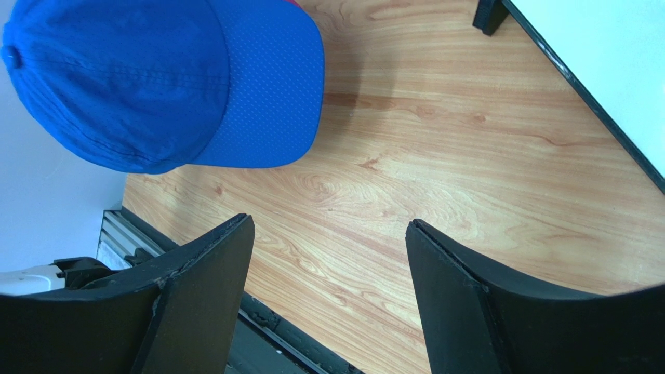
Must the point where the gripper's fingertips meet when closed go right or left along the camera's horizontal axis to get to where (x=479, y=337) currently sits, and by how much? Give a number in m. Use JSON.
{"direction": "right", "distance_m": 0.034}

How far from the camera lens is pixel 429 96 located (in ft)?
1.013

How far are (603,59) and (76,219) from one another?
3.053ft

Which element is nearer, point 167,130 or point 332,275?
point 167,130

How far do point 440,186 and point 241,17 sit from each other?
0.748 ft

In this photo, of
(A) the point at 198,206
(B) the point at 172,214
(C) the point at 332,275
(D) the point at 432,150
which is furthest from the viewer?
(B) the point at 172,214

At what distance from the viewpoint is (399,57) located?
0.330 m

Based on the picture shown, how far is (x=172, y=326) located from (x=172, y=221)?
0.565 m

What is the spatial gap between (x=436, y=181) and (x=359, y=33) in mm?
184

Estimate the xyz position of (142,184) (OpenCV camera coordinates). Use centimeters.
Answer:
(-37.3, -0.2, 67.0)

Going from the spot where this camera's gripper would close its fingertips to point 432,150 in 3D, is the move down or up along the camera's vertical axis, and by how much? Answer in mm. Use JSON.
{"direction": "up", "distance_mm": 49}

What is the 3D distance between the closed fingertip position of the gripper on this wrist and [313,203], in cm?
23.9

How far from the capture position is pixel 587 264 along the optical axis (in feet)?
0.750

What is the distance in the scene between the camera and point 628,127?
207 millimetres

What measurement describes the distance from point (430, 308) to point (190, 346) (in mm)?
74

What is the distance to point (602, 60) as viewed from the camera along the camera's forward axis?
0.207m

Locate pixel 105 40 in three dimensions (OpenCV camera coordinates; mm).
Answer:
(-158, -103, 235)

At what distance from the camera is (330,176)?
1.230 ft

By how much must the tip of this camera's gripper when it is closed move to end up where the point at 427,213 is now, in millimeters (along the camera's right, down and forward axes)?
(90, 8, 153)

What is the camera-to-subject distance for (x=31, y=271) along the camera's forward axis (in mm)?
452

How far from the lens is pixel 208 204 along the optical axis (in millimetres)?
522

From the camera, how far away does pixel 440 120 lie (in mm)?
300

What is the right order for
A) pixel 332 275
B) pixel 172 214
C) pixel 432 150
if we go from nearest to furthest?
pixel 432 150 < pixel 332 275 < pixel 172 214

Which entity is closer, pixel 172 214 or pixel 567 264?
pixel 567 264

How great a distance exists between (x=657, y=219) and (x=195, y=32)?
352mm

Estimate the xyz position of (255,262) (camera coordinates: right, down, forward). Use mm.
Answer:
(-97, 102, 444)
